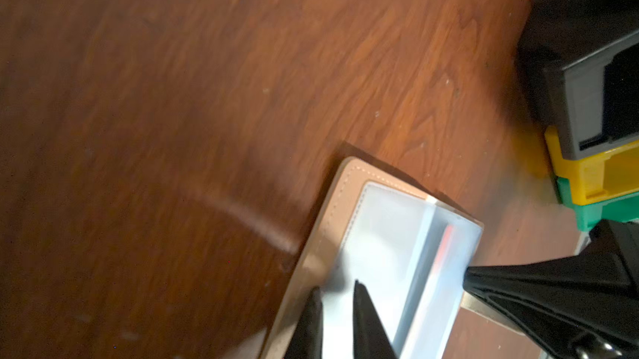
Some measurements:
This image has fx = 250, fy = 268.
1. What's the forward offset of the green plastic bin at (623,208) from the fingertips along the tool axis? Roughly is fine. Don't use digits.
one hundred ninety-eight millimetres
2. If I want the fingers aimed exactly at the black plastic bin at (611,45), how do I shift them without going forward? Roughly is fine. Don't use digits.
one hundred forty-one millimetres to the right and seventy-five millimetres up
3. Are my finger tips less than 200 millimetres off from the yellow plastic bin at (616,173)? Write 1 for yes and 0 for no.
0
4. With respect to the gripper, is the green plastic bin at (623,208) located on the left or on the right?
right
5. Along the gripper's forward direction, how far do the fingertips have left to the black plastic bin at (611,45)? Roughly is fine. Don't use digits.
seventy-seven millimetres
